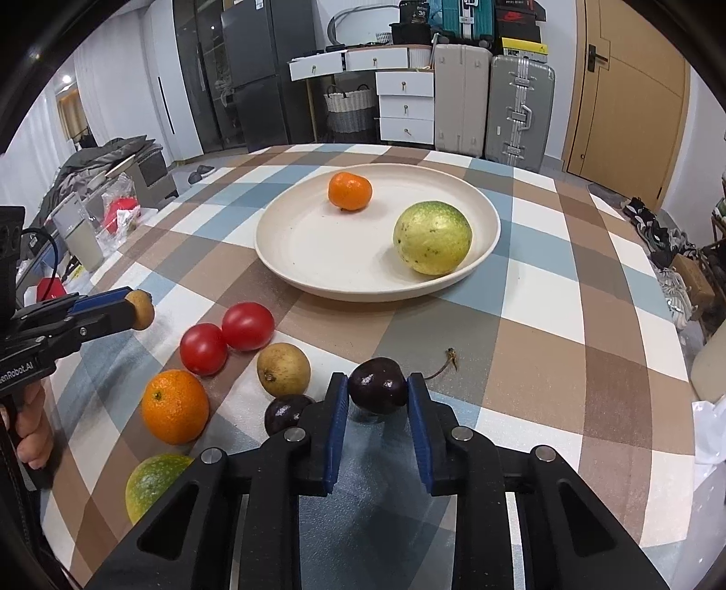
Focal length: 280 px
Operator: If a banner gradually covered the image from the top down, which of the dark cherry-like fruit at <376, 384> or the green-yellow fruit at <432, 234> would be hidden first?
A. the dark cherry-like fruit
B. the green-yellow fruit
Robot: B
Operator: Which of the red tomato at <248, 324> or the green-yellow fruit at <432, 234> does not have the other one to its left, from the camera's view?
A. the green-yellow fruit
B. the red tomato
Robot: B
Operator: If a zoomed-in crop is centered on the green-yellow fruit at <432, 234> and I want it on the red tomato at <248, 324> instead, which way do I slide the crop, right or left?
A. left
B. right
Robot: A
